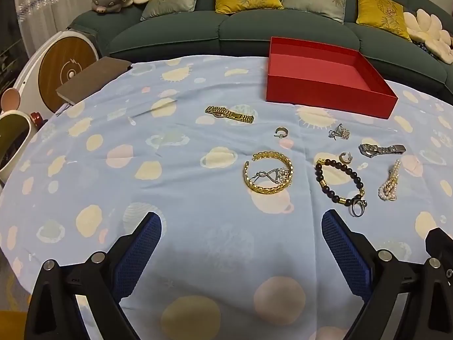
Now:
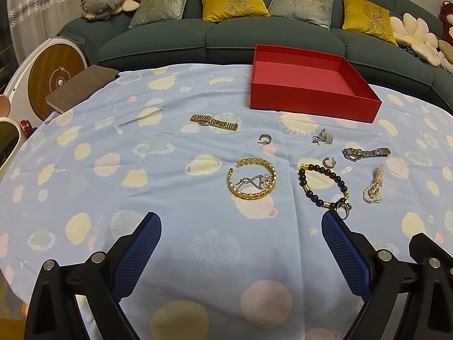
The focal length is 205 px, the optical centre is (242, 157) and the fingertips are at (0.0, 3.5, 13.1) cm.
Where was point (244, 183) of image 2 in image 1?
[261, 177]
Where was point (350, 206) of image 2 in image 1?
[365, 203]
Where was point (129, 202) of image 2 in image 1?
[142, 194]
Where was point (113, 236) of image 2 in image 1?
[124, 229]
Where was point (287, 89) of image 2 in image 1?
[304, 82]
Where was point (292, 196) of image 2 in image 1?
[309, 191]
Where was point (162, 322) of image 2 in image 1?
[173, 317]
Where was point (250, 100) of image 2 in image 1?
[266, 93]
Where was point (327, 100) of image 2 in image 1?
[344, 94]
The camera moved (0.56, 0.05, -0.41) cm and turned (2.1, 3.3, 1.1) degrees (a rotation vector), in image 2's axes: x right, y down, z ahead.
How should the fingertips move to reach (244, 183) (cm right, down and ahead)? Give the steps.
Same point in image 1: (261, 177)
Lens distortion: small
Corrected for the turn = (261, 177) rotated by (-2.1, -3.3, -1.1) degrees = (250, 184)
Disparity in x = 250 - 244 = 6 px, too small to triangulate
Depth by eye ≈ 23.5 cm
Right of the camera = (x - centre x) · depth / focal length = (244 - 242) · 23.5 / 205 = 0.2 cm
Down from the camera = (y - centre y) · depth / focal length = (183 - 157) · 23.5 / 205 = 3.0 cm
From the fingertips = (right, down, depth) - fingertips = (0.2, 3.0, 23.5) - (0.0, 3.5, 13.1) = (0.2, -0.5, 10.4) cm
Between the fingers? no
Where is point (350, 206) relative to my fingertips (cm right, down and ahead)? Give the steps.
Same point in image 1: (365, 203)
Lens distortion: too large to triangulate
Depth by eye ≈ 21.0 cm
Right of the camera ≈ 12.5 cm
Down from the camera ≈ 5.7 cm
From the fingertips = (right, down, depth) - fingertips = (12.5, 5.7, 21.0) - (0.0, 3.5, 13.1) = (12.5, 2.2, 7.9) cm
Between the fingers? no
